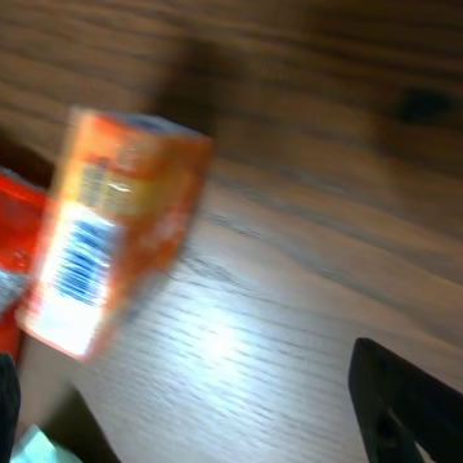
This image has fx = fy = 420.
Gripper direction (vertical, image) to get away from the orange box at (133,167): down.
Direction to move the gripper sideways, away from the orange box at (133,167): right.
